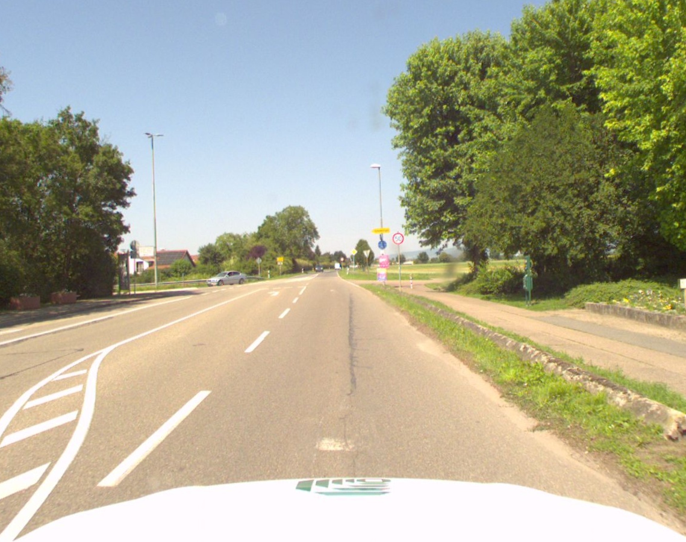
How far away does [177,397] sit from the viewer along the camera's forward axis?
6.58m

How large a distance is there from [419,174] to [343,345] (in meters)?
23.0

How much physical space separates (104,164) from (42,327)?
17.2 metres

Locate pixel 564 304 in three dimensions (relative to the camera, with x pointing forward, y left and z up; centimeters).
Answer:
(1978, -744, -110)

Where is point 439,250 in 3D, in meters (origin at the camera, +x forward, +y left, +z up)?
(35.81, -5.91, 1.25)

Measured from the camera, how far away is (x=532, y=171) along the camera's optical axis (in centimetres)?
2128

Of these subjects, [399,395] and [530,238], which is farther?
[530,238]

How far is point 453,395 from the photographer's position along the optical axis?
21.3 feet

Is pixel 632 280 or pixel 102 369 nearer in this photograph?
pixel 102 369

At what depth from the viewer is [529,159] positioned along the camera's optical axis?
20.9 m

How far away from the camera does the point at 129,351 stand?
34.5ft

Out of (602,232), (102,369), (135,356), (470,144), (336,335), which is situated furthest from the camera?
(470,144)

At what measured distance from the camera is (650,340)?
11095mm

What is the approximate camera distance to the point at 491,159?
2595 centimetres

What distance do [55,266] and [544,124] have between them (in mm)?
29205

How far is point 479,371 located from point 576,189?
1522 cm

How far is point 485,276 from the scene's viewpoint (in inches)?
1143

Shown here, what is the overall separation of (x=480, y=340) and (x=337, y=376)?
3.00 metres

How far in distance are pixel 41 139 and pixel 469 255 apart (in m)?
23.9

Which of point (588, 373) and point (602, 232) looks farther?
point (602, 232)

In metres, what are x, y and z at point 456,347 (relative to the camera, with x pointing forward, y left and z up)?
(9.71, -1.88, -1.25)

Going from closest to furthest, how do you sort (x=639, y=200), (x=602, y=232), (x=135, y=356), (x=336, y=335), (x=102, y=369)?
(x=102, y=369), (x=135, y=356), (x=336, y=335), (x=639, y=200), (x=602, y=232)

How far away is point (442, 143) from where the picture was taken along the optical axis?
3139 cm
